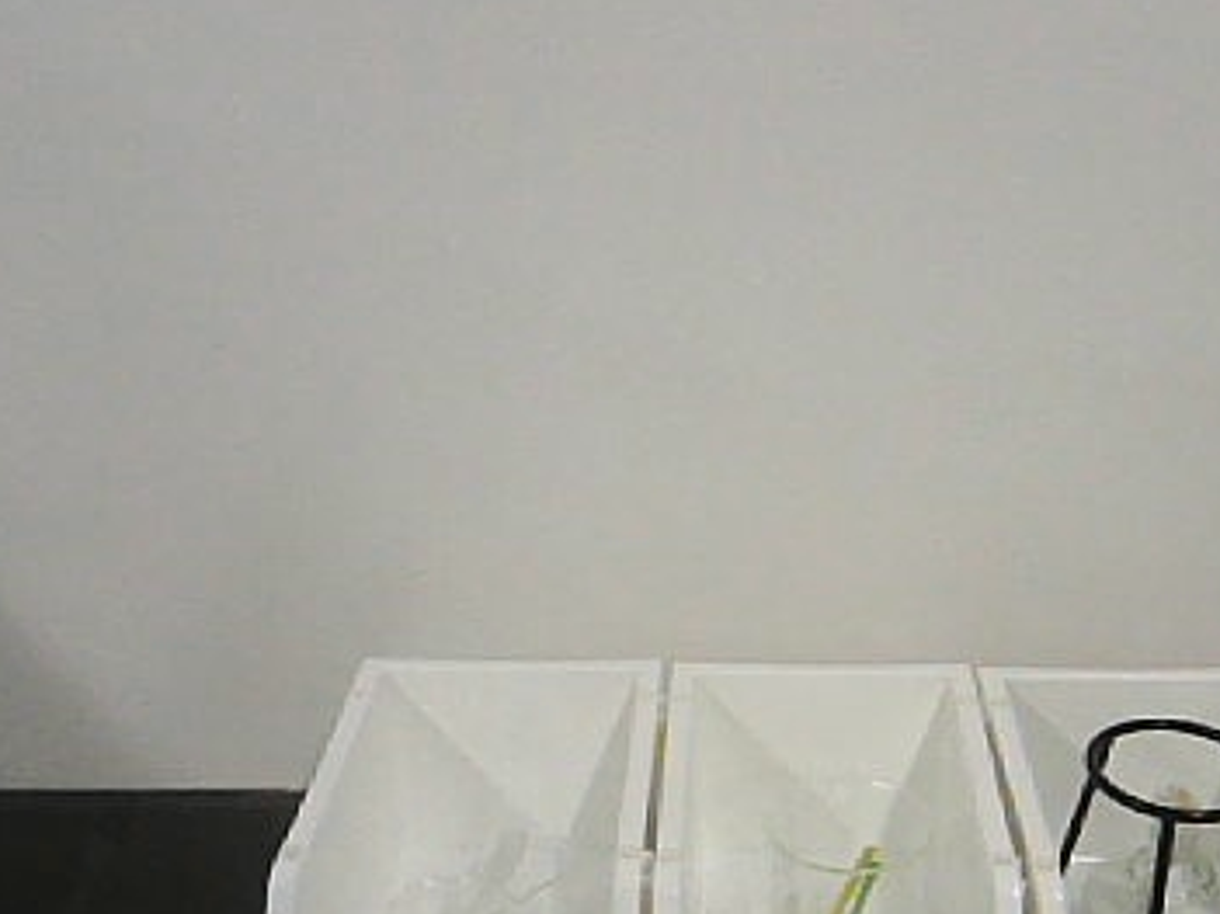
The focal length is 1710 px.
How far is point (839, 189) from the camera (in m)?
0.838
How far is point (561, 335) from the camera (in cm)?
86.9
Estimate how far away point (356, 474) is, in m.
0.895
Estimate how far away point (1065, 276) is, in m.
0.855
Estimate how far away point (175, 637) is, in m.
0.939
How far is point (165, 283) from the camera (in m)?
0.860
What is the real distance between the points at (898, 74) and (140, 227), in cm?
38.2
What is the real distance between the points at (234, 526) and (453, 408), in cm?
13.8
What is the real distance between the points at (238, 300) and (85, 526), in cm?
16.0
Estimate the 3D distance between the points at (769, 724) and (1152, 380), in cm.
26.3
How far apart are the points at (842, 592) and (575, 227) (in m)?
0.240
